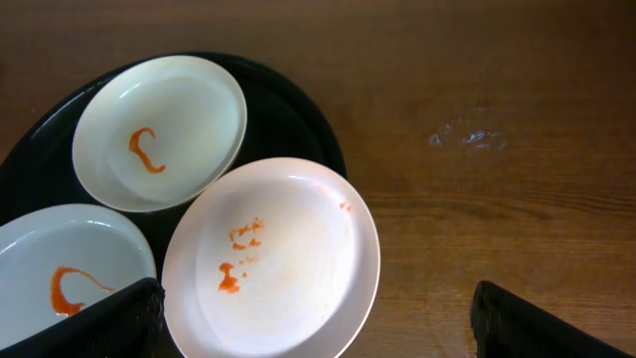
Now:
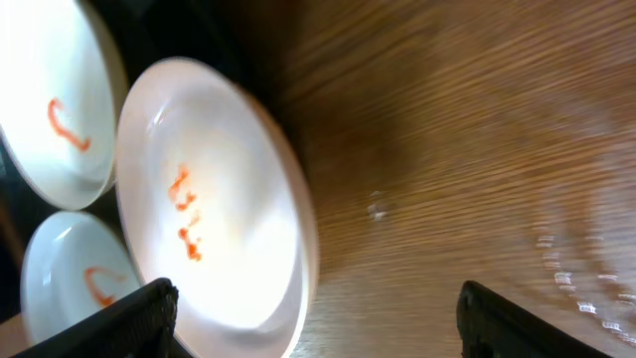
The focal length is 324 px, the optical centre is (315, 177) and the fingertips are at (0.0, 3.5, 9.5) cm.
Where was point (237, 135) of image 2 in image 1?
[323, 217]
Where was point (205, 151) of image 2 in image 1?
[287, 216]
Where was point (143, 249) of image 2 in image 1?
[173, 265]
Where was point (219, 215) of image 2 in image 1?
[276, 262]
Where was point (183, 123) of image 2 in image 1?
[280, 194]
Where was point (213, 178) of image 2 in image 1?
[284, 236]
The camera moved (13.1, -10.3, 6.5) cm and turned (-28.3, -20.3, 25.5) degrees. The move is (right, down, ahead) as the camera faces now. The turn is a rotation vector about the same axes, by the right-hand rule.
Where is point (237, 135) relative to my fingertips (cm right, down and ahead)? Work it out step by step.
Same point in image 1: (323, 217)
Lens distortion: small
Corrected for the turn = (323, 217) rotated by (28.3, 20.3, -25.5) degrees = (427, 13)
Parallax in x = 427 − 237 = 190 px
Pixels from centre = 427 − 315 = 112 px
Depth = (focal length × move right − pixels from centre × move ahead) / parallax = (324 × 13.1 − 112 × 6.5) / 190 = (4244.4 − 728) / 190 = 3516.4 / 190 = 18.5 cm
Right of the camera = (x − centre x) × depth / focal length = (237 − 315) × 18.5 / 324 = -4.5 cm
Down from the camera = (y − centre y) × depth / focal length = (135 − 177) × 18.5 / 324 = -2.4 cm
From the fingertips = (right, down, depth) − fingertips = (-4.5, -2.4, 18.5) − (0.0, 3.5, 9.5) = (-4.5, -5.9, 9.0) cm
Between the fingers? no
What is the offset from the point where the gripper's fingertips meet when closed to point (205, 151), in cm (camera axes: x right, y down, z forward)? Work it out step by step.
Same point in image 1: (287, 216)
Lens distortion: small
Corrected for the turn = (287, 216) rotated by (28.3, 20.3, -25.5) degrees = (387, 34)
Parallax in x = 387 − 205 = 182 px
Pixels from centre = 387 − 315 = 72 px
Depth = (focal length × move right − pixels from centre × move ahead) / parallax = (324 × 13.1 − 72 × 6.5) / 182 = (4244.4 − 468) / 182 = 3776.4 / 182 = 20.7 cm
Right of the camera = (x − centre x) × depth / focal length = (205 − 315) × 20.7 / 324 = -7.0 cm
Down from the camera = (y − centre y) × depth / focal length = (151 − 177) × 20.7 / 324 = -1.7 cm
From the fingertips = (right, down, depth) − fingertips = (-7.0, -1.7, 20.7) − (0.0, 3.5, 9.5) = (-7.0, -5.2, 11.2) cm
Between the fingers? no
